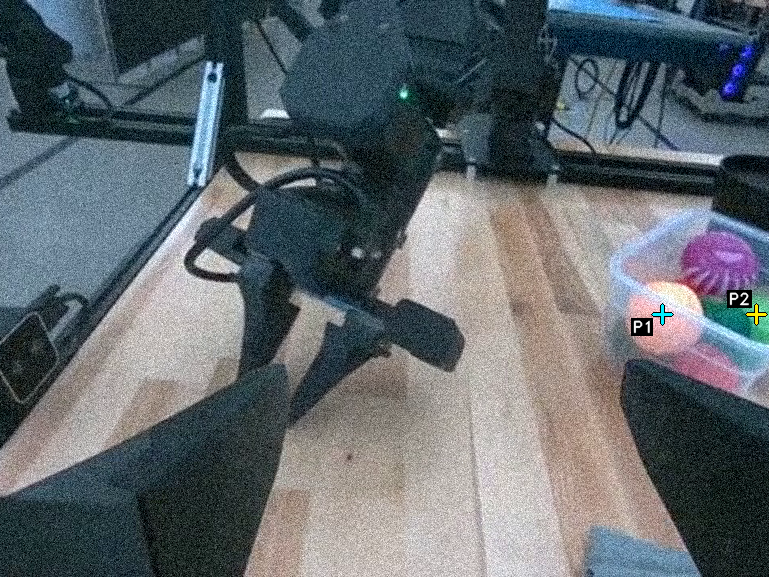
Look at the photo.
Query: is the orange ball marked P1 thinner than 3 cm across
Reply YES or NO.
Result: NO.
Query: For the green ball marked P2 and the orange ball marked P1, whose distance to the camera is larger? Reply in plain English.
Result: Of the green ball marked P2 and the orange ball marked P1, the camera is farther from the green ball.
